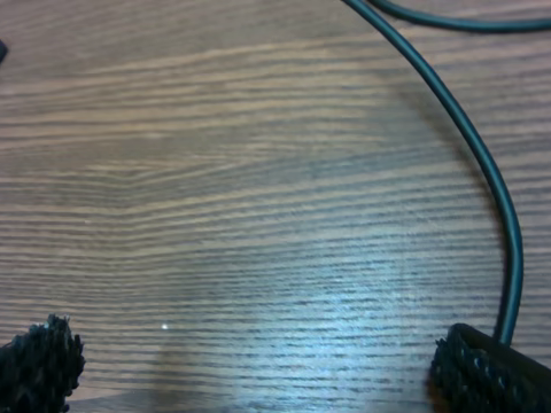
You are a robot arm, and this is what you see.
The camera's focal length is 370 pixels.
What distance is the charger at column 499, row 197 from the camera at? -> That's 12 centimetres.
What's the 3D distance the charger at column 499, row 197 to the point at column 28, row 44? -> ~28 centimetres
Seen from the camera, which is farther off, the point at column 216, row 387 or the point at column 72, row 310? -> Looks like the point at column 72, row 310.
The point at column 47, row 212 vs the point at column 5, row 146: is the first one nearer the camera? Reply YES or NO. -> YES
